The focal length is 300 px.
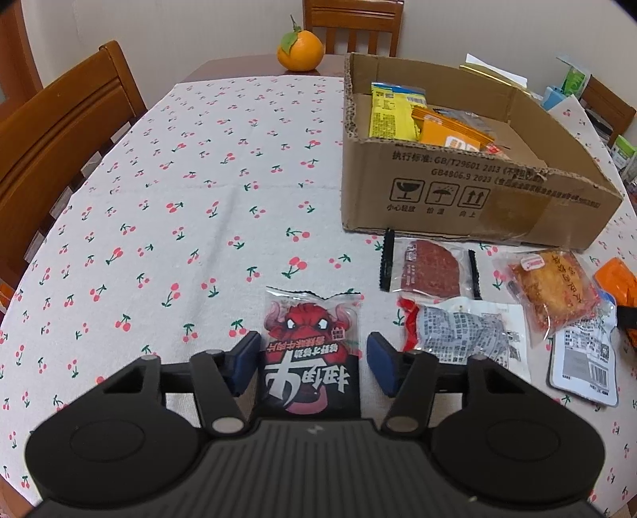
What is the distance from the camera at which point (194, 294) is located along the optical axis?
0.181 meters

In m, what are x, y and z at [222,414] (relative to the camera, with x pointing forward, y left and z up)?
(0.063, 0.022, -0.035)

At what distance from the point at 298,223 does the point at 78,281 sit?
188 mm

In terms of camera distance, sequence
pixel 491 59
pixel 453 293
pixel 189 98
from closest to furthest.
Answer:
1. pixel 453 293
2. pixel 189 98
3. pixel 491 59

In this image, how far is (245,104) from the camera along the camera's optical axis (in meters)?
0.342

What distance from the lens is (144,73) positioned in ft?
3.382

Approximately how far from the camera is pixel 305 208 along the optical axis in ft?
0.740

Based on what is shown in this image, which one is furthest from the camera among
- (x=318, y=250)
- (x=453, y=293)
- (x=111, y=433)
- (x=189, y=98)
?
(x=189, y=98)

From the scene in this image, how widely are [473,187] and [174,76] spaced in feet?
4.781

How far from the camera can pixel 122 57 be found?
12.51 inches

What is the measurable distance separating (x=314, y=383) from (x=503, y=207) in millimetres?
169

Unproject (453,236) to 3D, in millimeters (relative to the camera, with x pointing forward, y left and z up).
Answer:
(205, -104, 24)

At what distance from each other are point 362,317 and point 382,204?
0.073 m

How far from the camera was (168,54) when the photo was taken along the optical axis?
97.0cm

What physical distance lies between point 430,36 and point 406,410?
1.355m

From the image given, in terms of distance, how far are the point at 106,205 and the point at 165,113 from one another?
0.643 ft

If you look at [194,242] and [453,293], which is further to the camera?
[194,242]

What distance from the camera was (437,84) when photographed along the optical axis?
12.27 inches

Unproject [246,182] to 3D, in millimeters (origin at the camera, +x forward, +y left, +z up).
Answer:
(243, 59, 73)

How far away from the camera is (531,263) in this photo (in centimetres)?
17.5

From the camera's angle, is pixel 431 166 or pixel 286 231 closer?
pixel 431 166

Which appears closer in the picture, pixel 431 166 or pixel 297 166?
pixel 431 166

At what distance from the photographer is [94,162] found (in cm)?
35.7
